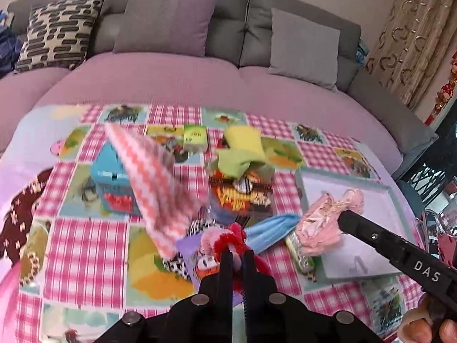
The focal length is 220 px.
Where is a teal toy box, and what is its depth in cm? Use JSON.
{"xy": [110, 178], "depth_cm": 23.5}
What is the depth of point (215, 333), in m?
0.067
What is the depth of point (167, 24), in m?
0.662
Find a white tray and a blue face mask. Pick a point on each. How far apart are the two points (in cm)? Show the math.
White tray: at (341, 265), depth ~ 34.0 cm
Blue face mask: at (263, 234), depth ~ 27.2 cm
Offset in the image plane ~ 16.5 cm
Depth offset = 34.0 - 27.2 = 6.8 cm
Straight-line distance = sqrt(offset in the image plane**2 + depth offset**2) = sqrt(16.5**2 + 6.8**2) = 17.8 cm
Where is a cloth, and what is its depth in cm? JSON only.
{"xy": [168, 208], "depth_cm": 27.1}
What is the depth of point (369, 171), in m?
0.557
